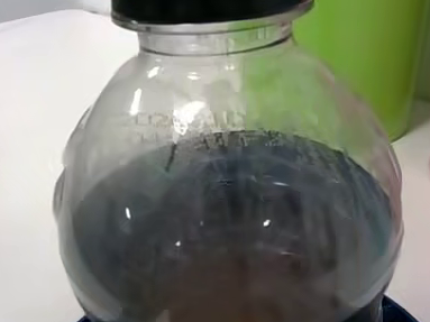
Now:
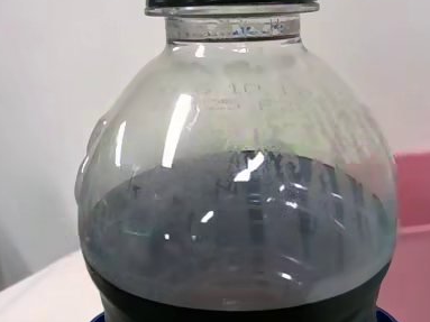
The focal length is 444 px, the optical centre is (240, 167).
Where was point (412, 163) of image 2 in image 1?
out of view
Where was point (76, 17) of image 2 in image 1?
out of view
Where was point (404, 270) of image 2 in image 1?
out of view
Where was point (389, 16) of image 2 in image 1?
out of view
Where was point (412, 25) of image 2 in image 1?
out of view
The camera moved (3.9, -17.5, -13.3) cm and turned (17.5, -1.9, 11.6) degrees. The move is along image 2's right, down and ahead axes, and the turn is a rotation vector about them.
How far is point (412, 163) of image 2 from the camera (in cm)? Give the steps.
Match in image 1: out of view, so can't triangulate
Estimated depth ≈ 42.3 cm
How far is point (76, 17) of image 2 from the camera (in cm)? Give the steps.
Match in image 1: out of view, so can't triangulate
Estimated depth ≈ 70.7 cm
